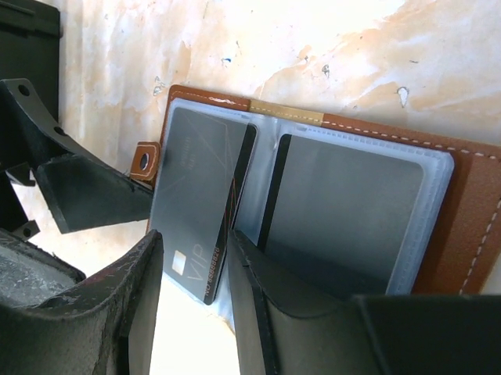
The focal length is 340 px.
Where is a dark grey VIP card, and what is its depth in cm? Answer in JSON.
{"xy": [208, 142], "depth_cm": 15.8}
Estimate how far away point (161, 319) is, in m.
0.21
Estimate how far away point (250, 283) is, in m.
0.09
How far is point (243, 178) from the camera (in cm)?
14.3
